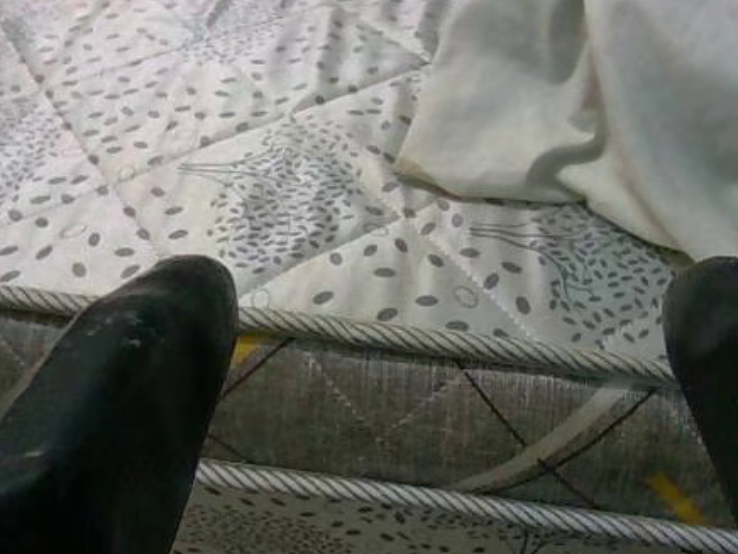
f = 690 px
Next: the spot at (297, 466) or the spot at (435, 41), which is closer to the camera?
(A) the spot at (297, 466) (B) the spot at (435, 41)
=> A
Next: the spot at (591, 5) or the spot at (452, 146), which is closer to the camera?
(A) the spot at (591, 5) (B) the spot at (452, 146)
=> A
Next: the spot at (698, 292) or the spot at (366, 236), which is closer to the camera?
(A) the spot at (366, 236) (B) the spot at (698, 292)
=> B
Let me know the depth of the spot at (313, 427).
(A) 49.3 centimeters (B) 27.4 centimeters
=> B
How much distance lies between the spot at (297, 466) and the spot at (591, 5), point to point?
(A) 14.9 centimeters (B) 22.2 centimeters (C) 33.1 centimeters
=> B
